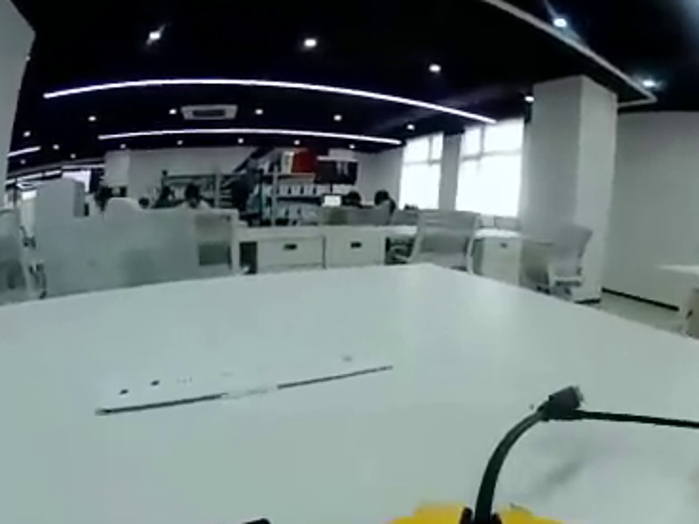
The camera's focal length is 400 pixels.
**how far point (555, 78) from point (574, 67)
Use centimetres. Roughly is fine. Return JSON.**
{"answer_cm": 29}

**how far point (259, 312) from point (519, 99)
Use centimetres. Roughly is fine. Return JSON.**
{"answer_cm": 597}

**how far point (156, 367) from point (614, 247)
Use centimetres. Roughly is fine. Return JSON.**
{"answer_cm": 600}

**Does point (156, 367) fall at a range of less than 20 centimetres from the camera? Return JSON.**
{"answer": false}

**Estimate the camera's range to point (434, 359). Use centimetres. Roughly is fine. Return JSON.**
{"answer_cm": 42}

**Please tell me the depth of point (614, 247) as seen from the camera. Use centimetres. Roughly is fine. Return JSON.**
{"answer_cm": 488}

